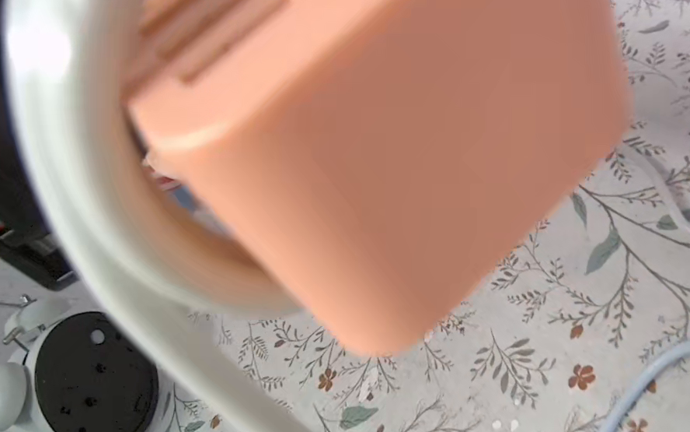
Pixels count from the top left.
Input: Give the 3D distance separating the spot at (469, 114) and the spot at (617, 235). Give it in mm. No need to be exact. Reply in plain English.
Output: approx 344 mm
Input: Distance, the spot at (656, 371) to the spot at (495, 117)? Give it in mm. No need to be exact. Reply in plain English.
Output: ~279 mm
Input: the spot at (656, 371) vs the spot at (469, 114), which is further away
Reply in plain English.
Output: I'd go with the spot at (656, 371).
